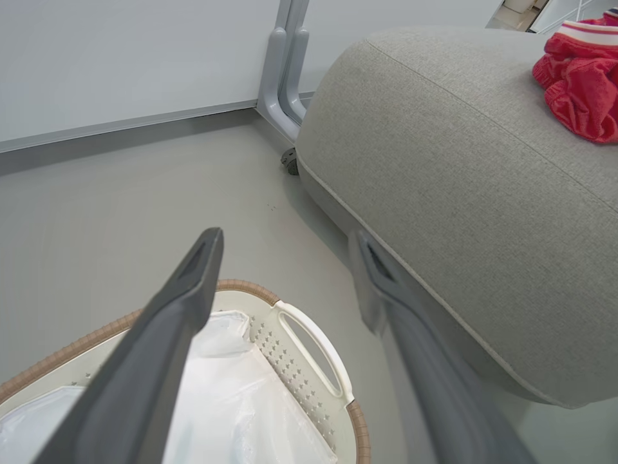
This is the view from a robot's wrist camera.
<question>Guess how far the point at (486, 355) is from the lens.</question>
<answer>44.5cm</answer>
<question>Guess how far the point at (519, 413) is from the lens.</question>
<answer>52.2cm</answer>
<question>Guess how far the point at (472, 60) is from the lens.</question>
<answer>41.6cm</answer>
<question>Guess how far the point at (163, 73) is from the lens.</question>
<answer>52.7cm</answer>
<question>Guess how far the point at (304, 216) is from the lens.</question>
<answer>64.1cm</answer>
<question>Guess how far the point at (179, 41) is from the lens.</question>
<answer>50.6cm</answer>
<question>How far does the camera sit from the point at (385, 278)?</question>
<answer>8.8cm</answer>
